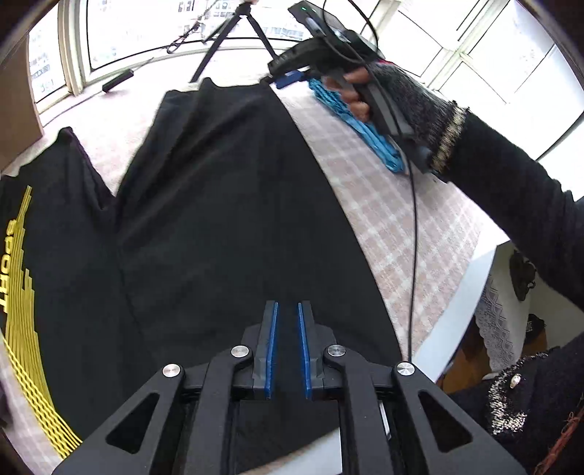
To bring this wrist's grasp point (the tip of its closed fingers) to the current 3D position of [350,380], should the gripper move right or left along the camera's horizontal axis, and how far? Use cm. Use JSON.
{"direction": "right", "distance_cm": 1.9}

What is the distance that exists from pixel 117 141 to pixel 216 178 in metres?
0.160

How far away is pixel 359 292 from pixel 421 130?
189 mm

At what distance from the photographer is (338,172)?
27.6 cm

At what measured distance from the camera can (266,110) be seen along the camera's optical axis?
287 millimetres

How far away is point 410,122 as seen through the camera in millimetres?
191

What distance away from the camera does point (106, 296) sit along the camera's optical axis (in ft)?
0.448

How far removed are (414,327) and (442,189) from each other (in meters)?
0.297

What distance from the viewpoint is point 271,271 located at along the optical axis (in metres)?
0.195

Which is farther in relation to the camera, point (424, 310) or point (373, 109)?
point (424, 310)

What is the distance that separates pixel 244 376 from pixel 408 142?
0.355 metres

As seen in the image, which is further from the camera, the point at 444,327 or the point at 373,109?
the point at 444,327

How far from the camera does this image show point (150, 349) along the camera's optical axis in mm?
137

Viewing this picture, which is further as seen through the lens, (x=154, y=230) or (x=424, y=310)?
(x=424, y=310)

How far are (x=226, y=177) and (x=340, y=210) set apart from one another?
131 mm

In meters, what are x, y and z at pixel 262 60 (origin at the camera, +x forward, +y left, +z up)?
(0.376, 0.060, 0.416)

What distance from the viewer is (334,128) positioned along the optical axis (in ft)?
1.043

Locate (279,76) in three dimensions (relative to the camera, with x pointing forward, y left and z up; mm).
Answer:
(235, 13, 224)

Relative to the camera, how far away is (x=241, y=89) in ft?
0.984

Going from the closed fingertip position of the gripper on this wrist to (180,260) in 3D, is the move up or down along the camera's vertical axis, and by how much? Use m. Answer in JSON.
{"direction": "up", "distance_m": 0.022}

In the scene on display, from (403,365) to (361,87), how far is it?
0.257 meters

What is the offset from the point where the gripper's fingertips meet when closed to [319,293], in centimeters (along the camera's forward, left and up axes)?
(6.8, -2.8, -1.0)

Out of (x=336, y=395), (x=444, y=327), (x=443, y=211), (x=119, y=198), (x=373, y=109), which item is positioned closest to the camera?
(x=336, y=395)

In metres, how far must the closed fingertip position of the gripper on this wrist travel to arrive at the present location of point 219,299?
0.069

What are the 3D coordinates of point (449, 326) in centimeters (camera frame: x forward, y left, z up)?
(23.4, -22.0, -11.2)

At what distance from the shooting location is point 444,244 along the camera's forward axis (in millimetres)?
292

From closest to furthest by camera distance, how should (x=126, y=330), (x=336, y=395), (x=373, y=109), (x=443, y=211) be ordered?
(x=336, y=395) < (x=126, y=330) < (x=373, y=109) < (x=443, y=211)
